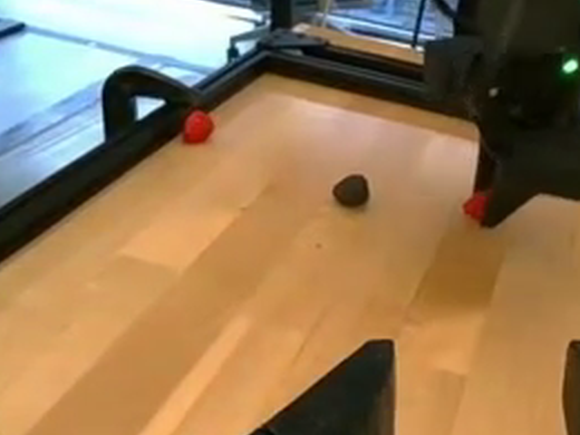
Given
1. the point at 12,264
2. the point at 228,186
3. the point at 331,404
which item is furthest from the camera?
the point at 228,186

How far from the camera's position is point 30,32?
3.355 metres

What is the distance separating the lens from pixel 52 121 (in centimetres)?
263.2

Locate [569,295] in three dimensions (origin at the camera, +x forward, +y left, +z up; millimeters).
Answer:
(469, -191, -53)

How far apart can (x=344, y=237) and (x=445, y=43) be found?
15.0 cm

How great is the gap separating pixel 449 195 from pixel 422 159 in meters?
0.064

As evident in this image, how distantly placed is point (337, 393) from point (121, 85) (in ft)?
1.977

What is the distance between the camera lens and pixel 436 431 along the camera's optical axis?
364 millimetres

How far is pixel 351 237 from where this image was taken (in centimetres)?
51.5

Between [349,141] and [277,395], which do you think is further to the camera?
[349,141]

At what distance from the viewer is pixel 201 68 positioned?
3.119 m

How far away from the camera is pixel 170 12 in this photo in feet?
12.158

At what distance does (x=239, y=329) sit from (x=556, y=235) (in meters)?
0.262

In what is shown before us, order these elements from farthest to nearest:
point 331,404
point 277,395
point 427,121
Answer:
point 427,121 > point 277,395 > point 331,404

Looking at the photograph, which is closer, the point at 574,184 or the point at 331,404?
the point at 331,404

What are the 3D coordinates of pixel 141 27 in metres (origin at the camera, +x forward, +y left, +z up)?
(3.501, 0.661, 0.867)

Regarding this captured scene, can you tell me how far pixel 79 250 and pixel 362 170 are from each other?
0.771 ft

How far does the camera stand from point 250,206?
547 millimetres

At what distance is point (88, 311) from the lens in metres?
0.436

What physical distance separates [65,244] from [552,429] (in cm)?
32.3

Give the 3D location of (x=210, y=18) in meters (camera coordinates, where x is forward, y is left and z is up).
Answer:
(3.645, 0.365, 0.959)

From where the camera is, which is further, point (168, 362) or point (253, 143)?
point (253, 143)

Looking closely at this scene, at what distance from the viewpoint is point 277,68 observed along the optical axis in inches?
30.45
